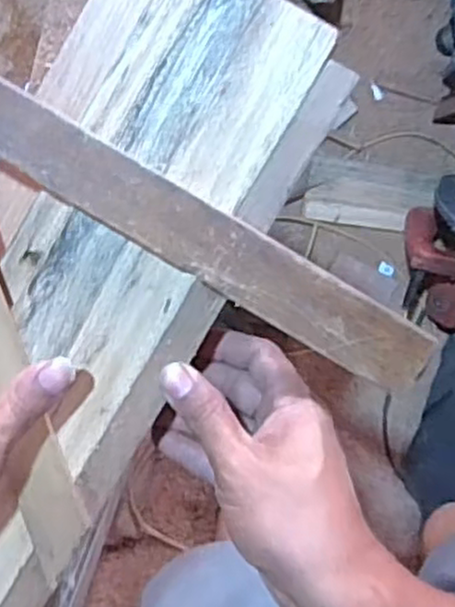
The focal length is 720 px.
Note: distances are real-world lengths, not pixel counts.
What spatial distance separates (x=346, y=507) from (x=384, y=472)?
937mm

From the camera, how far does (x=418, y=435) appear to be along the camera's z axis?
1.272 meters

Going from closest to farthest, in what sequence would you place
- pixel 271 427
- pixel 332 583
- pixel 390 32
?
pixel 332 583 → pixel 271 427 → pixel 390 32

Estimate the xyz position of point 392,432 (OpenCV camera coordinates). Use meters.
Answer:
(0.268, 0.206, 1.271)

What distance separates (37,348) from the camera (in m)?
0.405

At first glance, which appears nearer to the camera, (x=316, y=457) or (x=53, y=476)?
(x=316, y=457)

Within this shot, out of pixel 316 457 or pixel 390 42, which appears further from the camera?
pixel 390 42

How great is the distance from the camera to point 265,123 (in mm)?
382

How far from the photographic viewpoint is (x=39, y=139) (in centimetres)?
37.3

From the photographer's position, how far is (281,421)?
1.287 ft

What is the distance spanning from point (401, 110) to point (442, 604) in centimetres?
95.3

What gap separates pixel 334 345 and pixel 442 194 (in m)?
0.776

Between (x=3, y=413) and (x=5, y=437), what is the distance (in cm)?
1.2

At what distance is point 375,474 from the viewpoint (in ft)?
4.165

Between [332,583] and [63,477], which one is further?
[63,477]

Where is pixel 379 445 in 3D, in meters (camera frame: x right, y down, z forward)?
(0.246, 0.227, 1.269)

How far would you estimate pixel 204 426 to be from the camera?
0.390 m

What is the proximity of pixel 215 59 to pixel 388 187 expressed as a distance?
0.875 m

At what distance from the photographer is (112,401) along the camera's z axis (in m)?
0.410

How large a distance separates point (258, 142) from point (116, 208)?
85 mm

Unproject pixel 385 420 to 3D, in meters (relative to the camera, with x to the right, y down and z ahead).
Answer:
(0.256, 0.186, 1.264)

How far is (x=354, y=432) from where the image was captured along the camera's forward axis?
4.136ft

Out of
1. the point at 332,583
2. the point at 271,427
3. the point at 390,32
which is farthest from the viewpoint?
the point at 390,32
